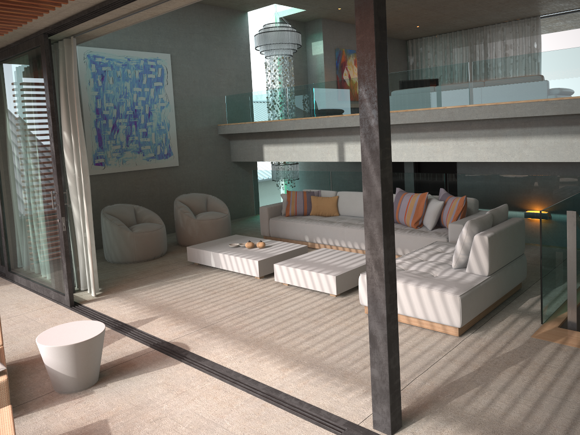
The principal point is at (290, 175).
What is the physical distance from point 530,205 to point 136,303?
5.27 metres

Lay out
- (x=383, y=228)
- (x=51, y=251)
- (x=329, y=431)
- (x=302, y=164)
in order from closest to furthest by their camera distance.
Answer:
(x=383, y=228), (x=329, y=431), (x=51, y=251), (x=302, y=164)

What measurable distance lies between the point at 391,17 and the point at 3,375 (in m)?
10.8

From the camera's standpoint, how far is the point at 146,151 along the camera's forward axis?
8832 mm

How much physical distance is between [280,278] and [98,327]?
7.74 feet

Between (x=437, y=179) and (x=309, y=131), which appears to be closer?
(x=437, y=179)

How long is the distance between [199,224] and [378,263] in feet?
18.0

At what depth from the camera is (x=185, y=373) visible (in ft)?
12.5

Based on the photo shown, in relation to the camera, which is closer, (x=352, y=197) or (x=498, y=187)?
(x=498, y=187)

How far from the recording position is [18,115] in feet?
19.4

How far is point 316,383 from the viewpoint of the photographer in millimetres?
3503

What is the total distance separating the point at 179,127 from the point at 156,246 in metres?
2.80

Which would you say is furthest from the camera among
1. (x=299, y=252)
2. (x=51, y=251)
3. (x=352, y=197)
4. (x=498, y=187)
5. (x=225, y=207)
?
(x=225, y=207)

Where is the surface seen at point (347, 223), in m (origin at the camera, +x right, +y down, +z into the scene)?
(0.82, 0.68, 7.12)

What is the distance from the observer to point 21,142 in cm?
592

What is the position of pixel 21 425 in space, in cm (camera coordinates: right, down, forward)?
(-173, 161, 322)

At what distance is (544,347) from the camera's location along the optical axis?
3845 mm

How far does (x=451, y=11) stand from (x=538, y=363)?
31.9ft

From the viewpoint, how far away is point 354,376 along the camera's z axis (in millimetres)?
3567

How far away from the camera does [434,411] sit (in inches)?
121

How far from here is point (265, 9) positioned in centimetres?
1097

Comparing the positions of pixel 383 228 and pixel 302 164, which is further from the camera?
pixel 302 164

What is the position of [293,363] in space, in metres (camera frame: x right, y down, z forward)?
(0.03, 1.44, 3.81)
